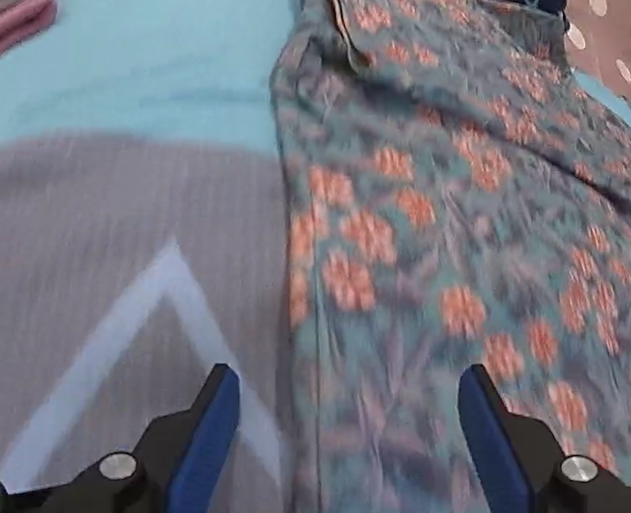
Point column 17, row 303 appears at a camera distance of 0.117m.
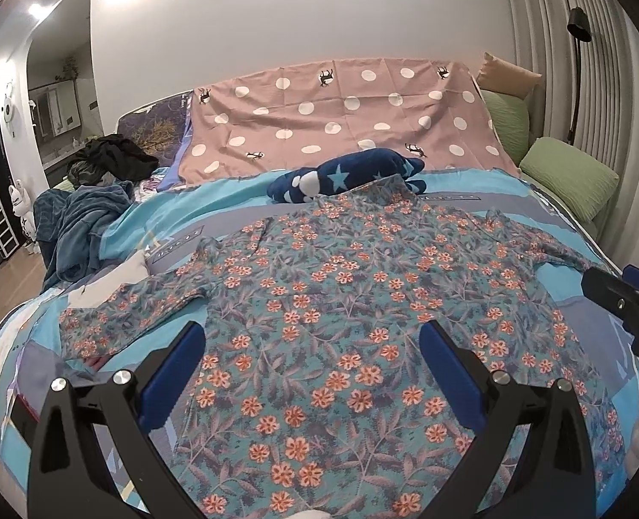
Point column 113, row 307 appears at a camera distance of 0.326m.
